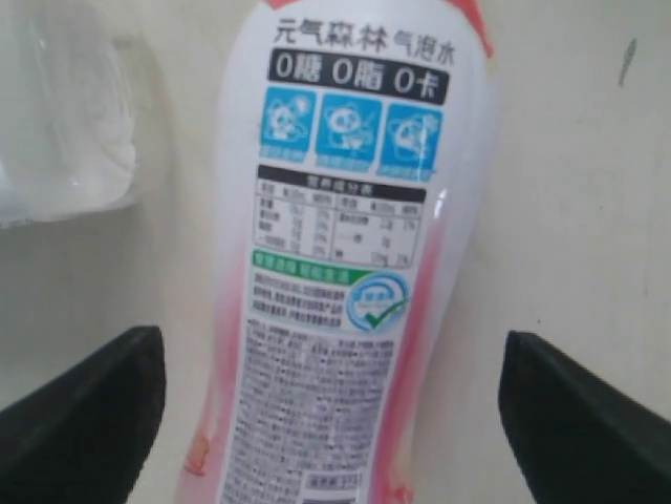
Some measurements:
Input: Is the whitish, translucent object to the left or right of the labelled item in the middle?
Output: Left
Input: need distance the surface at (143, 383) to the bottle at pixel (346, 263)
Output: 4.8 centimetres
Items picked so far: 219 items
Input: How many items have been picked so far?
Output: 219 items
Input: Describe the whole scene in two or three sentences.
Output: A white and pink bottle with Chinese text and a nutrition table on its label lies on a pale surface. Part of a whitish, translucent object shows at the upper left. Two dark, blurry gripper fingers reach in from the lower left and lower right.
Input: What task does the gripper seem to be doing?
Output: Reaching to grasp a bottle
